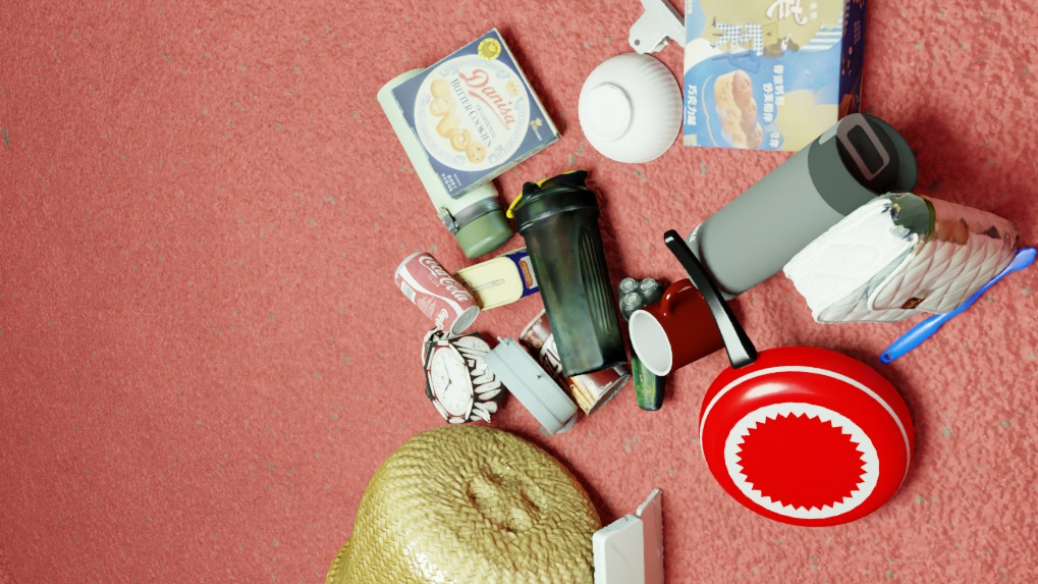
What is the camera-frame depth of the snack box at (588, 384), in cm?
109.1
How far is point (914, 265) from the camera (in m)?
0.752
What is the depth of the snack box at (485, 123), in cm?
106.7
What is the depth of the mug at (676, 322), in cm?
97.1
